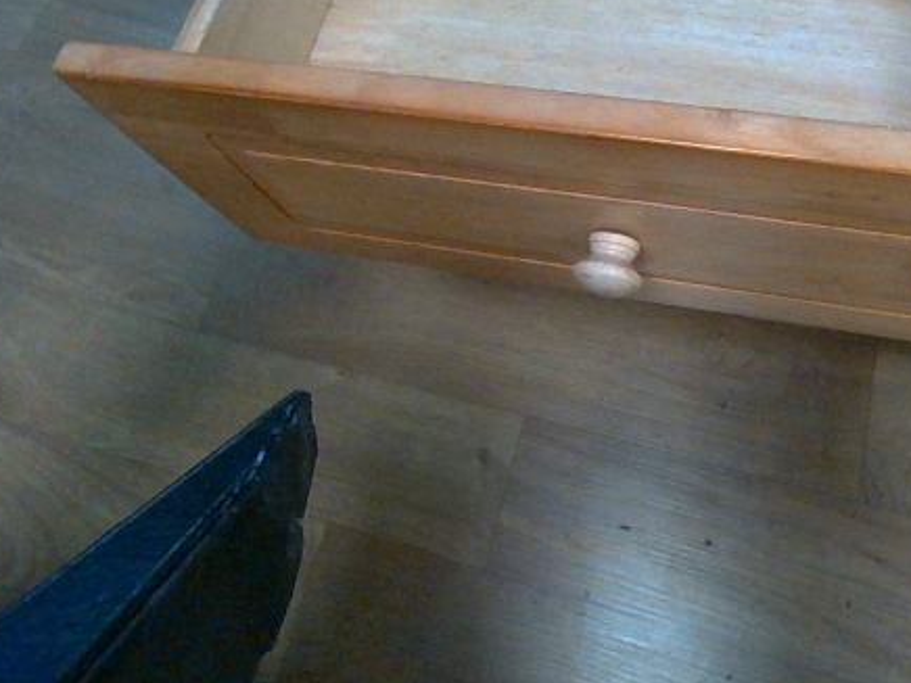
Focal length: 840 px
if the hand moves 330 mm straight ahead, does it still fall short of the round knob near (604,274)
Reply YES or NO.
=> NO
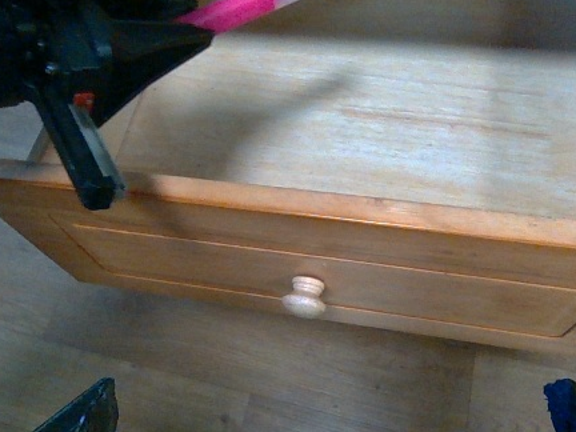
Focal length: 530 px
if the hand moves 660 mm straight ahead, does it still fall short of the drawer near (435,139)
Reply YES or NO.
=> NO
